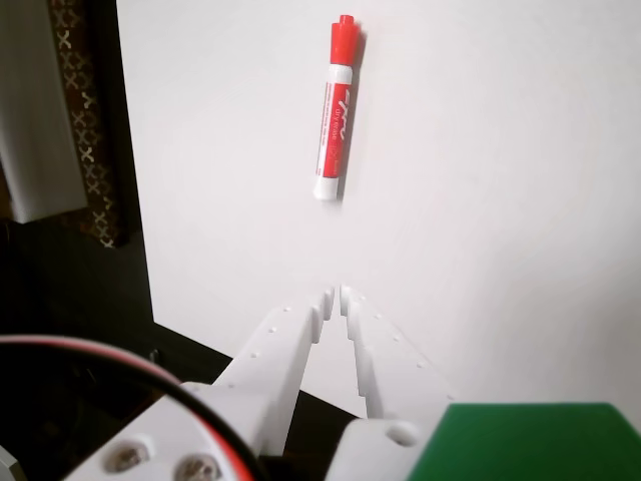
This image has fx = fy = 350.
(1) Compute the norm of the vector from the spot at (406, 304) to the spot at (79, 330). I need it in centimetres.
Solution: 292.0 centimetres.
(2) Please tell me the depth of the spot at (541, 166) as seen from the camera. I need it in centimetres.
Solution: 21.7 centimetres.
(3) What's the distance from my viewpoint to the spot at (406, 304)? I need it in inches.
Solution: 11.5 inches.
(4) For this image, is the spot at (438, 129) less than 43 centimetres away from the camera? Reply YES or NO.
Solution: YES.
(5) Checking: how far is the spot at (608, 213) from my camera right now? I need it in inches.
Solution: 8.3 inches.
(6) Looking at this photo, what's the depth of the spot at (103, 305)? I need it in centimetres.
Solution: 225.1 centimetres.
